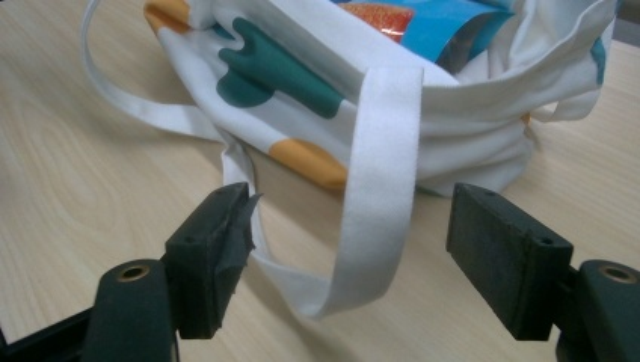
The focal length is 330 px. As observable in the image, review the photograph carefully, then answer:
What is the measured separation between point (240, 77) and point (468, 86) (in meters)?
0.139

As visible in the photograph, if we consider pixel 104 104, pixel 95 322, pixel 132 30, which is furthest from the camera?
pixel 132 30

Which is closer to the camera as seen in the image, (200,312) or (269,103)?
(200,312)

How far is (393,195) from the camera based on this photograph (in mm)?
114

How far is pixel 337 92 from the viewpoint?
16.7cm

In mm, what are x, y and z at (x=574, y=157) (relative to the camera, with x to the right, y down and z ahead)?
(199, -18, 254)

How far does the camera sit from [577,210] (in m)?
0.220

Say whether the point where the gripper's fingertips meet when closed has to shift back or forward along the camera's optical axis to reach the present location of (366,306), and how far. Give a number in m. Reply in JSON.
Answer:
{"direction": "forward", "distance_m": 0.062}

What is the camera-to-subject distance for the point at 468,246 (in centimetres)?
9.1

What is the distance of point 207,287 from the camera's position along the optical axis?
2.61 inches

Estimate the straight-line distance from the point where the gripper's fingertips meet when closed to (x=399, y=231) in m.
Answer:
0.022

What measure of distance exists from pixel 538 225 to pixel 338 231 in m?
0.138

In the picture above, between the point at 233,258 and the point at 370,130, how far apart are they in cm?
6.8

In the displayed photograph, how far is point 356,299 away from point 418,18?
162mm

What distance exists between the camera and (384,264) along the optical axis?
0.117m

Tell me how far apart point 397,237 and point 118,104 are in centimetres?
21.7

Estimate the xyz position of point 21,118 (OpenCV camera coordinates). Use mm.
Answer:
(-245, -51, 269)

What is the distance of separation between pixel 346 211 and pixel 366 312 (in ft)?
0.275

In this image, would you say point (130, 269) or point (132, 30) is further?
point (132, 30)

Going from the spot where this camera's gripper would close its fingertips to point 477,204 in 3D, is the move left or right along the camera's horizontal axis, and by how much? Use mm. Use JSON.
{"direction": "right", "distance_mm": 33}

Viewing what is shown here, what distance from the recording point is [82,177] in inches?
9.03

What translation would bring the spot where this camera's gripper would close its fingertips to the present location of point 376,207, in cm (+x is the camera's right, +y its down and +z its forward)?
(1.1, 0.3, 0.2)

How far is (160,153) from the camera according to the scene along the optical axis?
9.68 inches

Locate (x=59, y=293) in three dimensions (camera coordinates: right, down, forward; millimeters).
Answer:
(-140, 61, 176)

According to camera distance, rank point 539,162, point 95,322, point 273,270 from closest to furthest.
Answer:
point 95,322 < point 273,270 < point 539,162

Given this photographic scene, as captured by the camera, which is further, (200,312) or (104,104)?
(104,104)

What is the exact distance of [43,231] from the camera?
7.89 inches
